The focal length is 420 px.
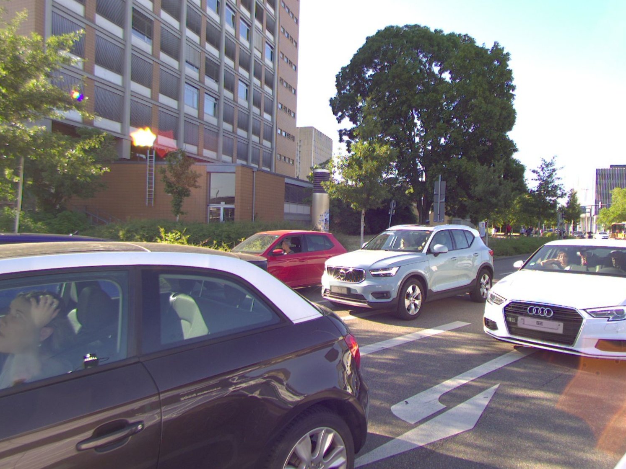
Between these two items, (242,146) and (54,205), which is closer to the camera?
(54,205)

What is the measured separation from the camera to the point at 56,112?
9.85m

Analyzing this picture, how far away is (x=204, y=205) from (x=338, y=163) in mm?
15005

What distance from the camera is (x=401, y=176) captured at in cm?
3520

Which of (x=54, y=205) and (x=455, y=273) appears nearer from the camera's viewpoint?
(x=455, y=273)

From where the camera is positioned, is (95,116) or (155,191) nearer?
(95,116)

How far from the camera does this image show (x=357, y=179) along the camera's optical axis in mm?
14958

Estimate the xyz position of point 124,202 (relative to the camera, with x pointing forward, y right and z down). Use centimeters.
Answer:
(2937, -1317, -219)

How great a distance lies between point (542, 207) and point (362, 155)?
2377cm

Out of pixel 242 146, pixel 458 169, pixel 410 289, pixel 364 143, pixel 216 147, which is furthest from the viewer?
pixel 242 146

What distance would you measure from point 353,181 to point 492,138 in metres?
21.9

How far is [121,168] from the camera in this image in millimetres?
29397

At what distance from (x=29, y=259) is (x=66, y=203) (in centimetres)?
3364

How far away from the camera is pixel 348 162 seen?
15.5 m

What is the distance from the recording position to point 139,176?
2906cm

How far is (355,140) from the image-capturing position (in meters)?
16.0

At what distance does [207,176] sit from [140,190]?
504 cm

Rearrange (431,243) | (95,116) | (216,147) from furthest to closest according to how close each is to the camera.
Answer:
(216,147), (95,116), (431,243)

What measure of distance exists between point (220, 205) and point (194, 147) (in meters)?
16.9

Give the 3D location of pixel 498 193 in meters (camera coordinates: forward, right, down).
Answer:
(23.62, 10.65, -2.29)

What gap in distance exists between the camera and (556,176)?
31527 millimetres

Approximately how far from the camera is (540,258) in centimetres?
616

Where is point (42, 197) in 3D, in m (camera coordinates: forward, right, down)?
(25.95, -16.57, -2.22)
